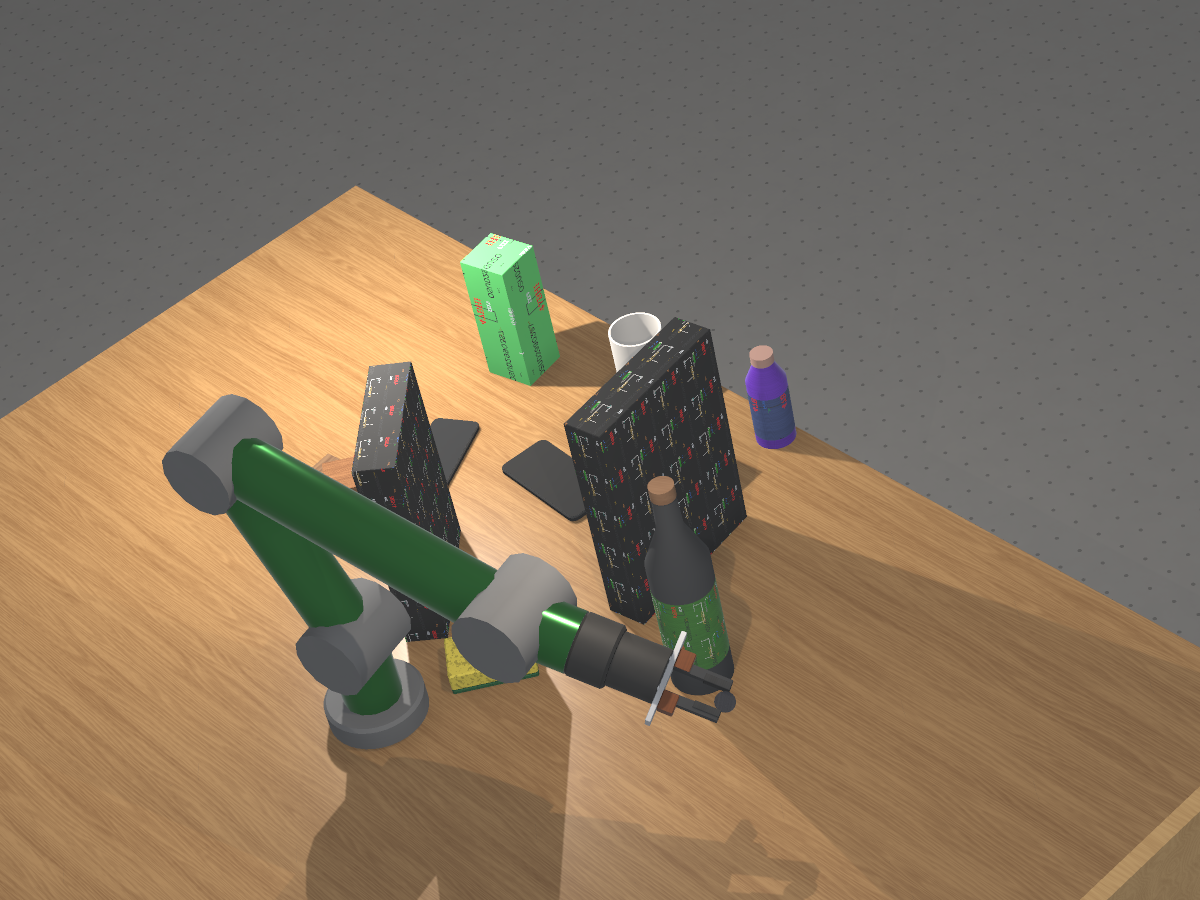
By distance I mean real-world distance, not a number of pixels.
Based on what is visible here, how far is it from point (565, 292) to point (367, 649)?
179.4 cm

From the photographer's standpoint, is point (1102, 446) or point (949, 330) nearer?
point (1102, 446)

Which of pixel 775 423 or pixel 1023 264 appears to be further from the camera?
pixel 1023 264

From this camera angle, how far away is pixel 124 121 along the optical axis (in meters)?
5.46

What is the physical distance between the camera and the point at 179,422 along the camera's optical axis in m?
3.68

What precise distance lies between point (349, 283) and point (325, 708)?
0.88 meters

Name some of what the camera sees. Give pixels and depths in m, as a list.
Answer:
- bottle (769,400): 3.359 m
- phone (548,478): 3.437 m

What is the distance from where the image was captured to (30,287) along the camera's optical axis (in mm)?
5075

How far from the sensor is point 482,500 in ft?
11.29

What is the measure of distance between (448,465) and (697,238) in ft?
4.69

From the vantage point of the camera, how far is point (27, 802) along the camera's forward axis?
10.434 ft

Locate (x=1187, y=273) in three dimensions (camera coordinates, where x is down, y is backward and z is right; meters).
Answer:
(-0.298, -4.490, 0.991)

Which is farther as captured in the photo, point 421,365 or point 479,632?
point 421,365

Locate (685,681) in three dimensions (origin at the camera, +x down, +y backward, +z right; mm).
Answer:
(270, -3104, 100)

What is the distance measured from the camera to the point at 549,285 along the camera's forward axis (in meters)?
4.79

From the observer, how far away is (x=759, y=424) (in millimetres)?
3393

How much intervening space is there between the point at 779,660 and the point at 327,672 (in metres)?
0.53

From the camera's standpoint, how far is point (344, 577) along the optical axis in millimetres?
3059
